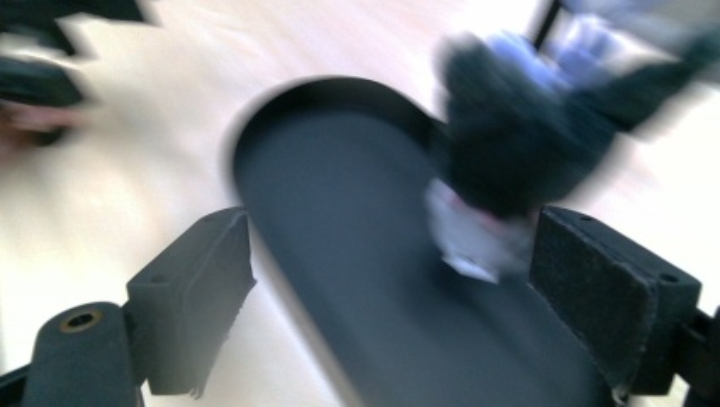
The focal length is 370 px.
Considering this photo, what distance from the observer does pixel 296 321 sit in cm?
22.5

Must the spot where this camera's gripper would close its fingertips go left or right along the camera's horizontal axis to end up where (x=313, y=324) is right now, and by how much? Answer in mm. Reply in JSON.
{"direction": "left", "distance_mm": 37}

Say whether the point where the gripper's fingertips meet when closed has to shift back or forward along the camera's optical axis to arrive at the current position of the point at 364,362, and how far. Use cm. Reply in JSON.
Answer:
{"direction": "forward", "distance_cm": 10.0}

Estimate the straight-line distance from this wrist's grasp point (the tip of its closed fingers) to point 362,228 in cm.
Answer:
14.8

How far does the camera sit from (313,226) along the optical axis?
26.0 cm

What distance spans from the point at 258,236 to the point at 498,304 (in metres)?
0.164

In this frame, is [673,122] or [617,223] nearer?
[617,223]

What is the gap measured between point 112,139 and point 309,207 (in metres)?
0.182

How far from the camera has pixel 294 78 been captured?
1.136 feet

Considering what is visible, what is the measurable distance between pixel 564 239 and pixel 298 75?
314 mm

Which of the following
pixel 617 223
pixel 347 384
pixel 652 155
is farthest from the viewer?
pixel 652 155

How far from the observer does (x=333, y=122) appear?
314 millimetres

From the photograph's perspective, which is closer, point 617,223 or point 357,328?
point 357,328

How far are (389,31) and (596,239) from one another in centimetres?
37.1

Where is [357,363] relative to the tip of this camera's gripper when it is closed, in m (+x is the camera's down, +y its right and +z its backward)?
(0.086, -0.010, -0.100)

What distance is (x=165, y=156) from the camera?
0.295 m

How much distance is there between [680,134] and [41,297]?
1.656ft

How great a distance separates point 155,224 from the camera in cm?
26.2

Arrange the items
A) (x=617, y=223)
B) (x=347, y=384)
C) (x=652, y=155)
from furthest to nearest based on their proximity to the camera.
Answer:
(x=652, y=155) → (x=617, y=223) → (x=347, y=384)

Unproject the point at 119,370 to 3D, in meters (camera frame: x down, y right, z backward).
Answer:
(0.023, -0.032, -0.049)

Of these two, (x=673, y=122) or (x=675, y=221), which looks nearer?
(x=675, y=221)

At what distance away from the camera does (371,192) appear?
276 mm

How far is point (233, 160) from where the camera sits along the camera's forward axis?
0.864 feet

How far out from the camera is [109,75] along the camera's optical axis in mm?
350

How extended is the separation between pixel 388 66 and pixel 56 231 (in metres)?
0.303

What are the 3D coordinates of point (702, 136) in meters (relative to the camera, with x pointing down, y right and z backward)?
(-0.058, 0.297, -0.318)

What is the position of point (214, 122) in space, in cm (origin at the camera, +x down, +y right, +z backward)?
(-6.9, -12.4, -31.5)
